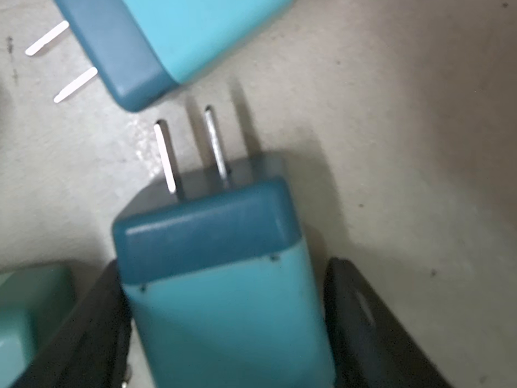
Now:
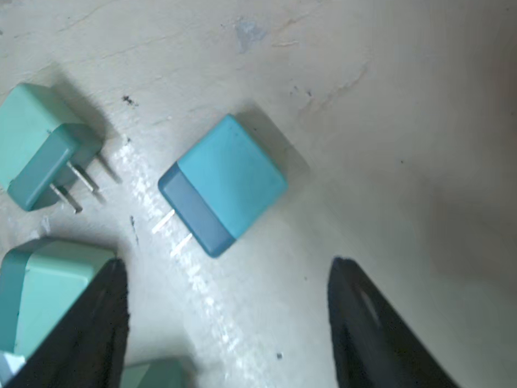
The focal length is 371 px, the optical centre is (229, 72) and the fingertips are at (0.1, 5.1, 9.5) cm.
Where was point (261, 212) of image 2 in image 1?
[235, 43]
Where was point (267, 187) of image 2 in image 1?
out of view
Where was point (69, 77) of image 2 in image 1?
out of view
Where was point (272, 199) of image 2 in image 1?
[260, 13]
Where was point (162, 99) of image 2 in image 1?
out of view
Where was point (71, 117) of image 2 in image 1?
out of view
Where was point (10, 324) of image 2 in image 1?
out of view
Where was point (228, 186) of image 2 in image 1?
out of view
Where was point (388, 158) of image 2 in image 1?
out of view
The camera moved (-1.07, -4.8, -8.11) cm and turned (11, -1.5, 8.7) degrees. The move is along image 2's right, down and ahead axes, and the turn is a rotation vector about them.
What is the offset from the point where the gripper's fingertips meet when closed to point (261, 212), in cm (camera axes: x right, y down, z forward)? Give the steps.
Match in image 1: (235, 43)
Lens distortion: small, but non-square pixels can throw off triangulation
Depth ≈ 15.8 cm
Right of the camera ≈ 1.3 cm
Down from the camera ≈ 5.6 cm
From the fingertips = (right, down, depth) - fingertips = (1.3, 5.6, 15.8) - (0.1, 5.1, 9.5) = (1.2, 0.5, 6.3) cm
Between the fingers? no
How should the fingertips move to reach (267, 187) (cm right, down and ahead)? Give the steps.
Match in image 1: out of view, so can't triangulate
Depth ≈ 15.8 cm
Right of the camera ≈ 1.6 cm
Down from the camera ≈ 4.6 cm
From the fingertips = (right, down, depth) - fingertips = (1.6, 4.6, 15.8) - (0.1, 5.1, 9.5) = (1.5, -0.5, 6.3) cm
Between the fingers? no
